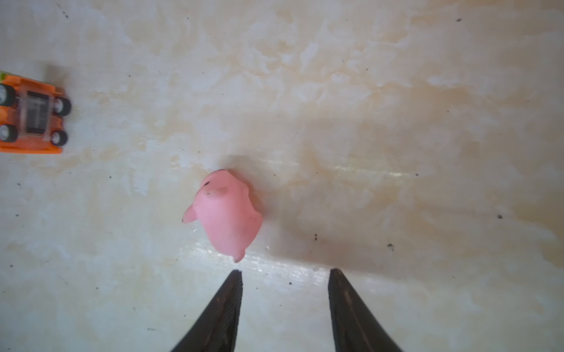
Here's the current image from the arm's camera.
Which is farther out, the point at column 238, row 336 or the point at column 439, row 76?
1) the point at column 238, row 336
2) the point at column 439, row 76
1) the point at column 238, row 336
From this vantage point, how far off is the point at column 263, row 94?
1) 128 millimetres
2) 225 millimetres
3) 73 millimetres
4) 396 millimetres
1) 128 millimetres
What's the range from the camera to the point at column 205, row 102?
1) 246 millimetres
2) 73 millimetres
3) 134 millimetres
3) 134 millimetres
Tell me the distance between the camera and the point at column 292, row 55.
1) 243 millimetres
2) 474 millimetres
3) 125 millimetres
3) 125 millimetres
